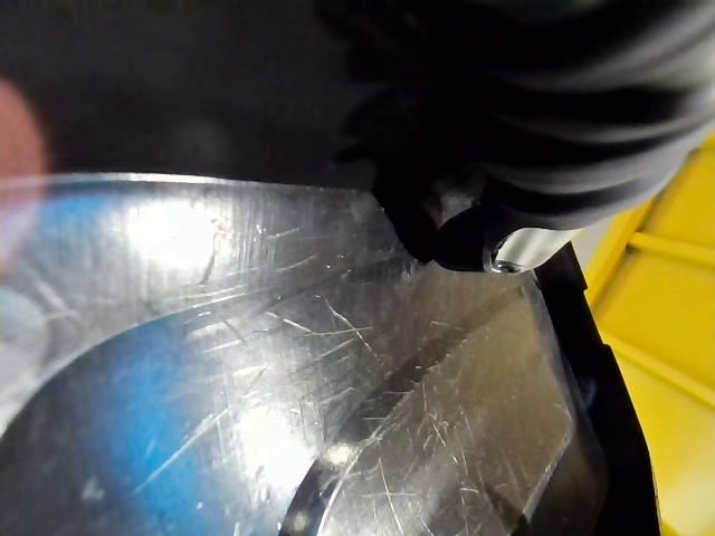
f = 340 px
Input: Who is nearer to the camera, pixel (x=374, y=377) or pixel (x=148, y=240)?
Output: Pixel (x=148, y=240).
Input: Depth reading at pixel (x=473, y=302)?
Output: About 11.7 centimetres.
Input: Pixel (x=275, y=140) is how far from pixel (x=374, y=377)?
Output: About 6.3 centimetres.
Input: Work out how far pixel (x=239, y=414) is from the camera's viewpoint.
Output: About 6.9 centimetres.
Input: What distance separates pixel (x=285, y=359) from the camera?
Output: About 7.7 centimetres.
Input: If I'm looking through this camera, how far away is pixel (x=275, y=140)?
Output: About 6.6 centimetres.
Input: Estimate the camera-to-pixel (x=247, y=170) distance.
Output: About 6.9 centimetres.
